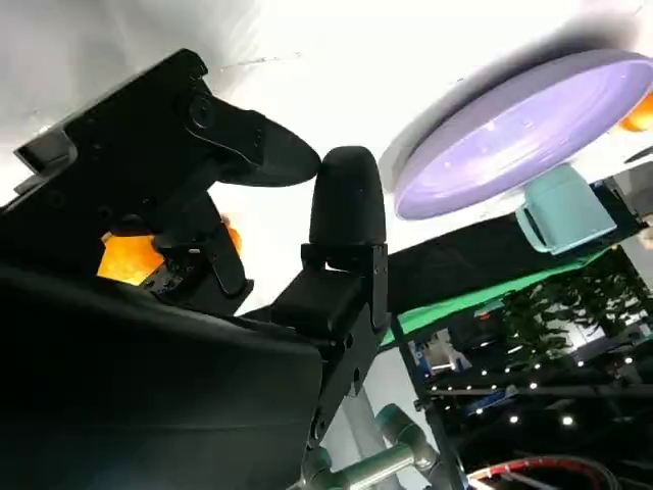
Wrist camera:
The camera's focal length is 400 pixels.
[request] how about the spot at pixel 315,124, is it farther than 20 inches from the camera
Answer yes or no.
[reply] No
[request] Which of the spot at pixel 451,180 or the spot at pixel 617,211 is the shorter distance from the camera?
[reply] The spot at pixel 451,180
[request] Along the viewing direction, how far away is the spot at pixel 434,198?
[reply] Roughly 14.3 inches
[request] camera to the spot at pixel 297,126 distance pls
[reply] Roughly 8.0 inches
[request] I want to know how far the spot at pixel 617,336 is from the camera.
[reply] Roughly 159.9 inches
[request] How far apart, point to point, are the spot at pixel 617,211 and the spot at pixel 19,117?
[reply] Roughly 48.2 inches
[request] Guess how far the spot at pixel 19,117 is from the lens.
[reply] Roughly 5.4 inches
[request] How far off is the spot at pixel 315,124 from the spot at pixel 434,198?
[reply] Roughly 7.3 inches
